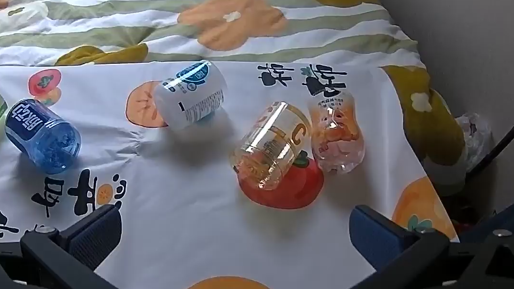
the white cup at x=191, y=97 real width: 6.1 centimeters
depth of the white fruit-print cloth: 36.6 centimeters
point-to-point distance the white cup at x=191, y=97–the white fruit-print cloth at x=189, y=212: 13.0 centimeters
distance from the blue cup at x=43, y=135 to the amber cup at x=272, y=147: 24.8 centimeters
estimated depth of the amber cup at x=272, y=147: 35.5 centimeters
